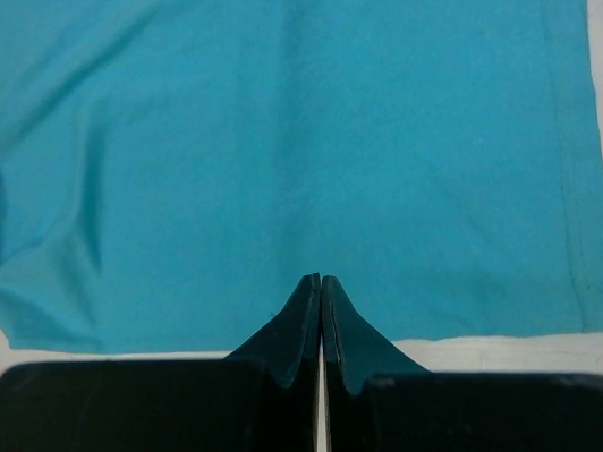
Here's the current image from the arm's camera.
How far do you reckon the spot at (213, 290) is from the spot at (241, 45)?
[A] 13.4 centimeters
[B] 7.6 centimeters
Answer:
[A] 13.4 centimeters
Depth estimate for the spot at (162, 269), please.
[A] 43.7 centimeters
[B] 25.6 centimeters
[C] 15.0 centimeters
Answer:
[B] 25.6 centimeters
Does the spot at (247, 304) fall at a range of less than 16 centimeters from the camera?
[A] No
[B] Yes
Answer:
[A] No
